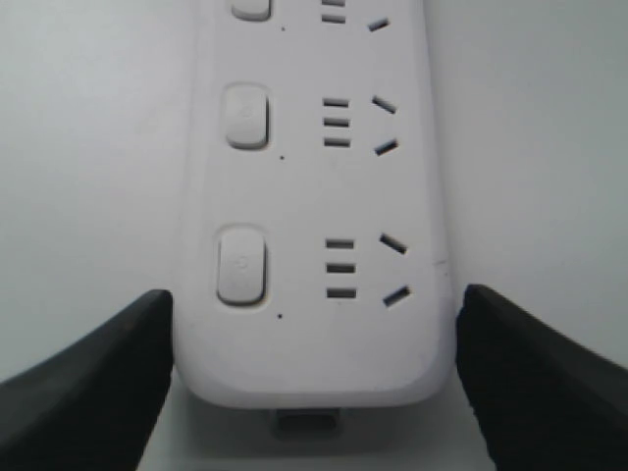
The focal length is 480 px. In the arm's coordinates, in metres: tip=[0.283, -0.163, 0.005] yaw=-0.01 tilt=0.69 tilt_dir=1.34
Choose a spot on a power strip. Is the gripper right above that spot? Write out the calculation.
Power strip: at (312, 296)
Where the gripper would land: (318, 342)
Offset right in the picture ≈ -0.002 m
Offset up in the picture ≈ 0.011 m
Picture right, in the arm's axes = (cos(yaw), sin(yaw)) = (cos(-0.01), sin(-0.01)) = (1.000, -0.010)
Picture up, in the arm's axes = (-sin(yaw), cos(yaw)) = (0.010, 1.000)
Move = offset right × picture right + offset up × picture up = -0.002 × (1.000, -0.010) + 0.011 × (0.010, 1.000) = (-0.002, 0.011) m
Target = tip + move = (0.283, -0.163) + (-0.002, 0.011) = (0.281, -0.152) m
Length of the move = √((-0.002)² + 0.011²) = 0.011 m
Lined up (within 0.02 m)? 0.011 < 0.02, so yes
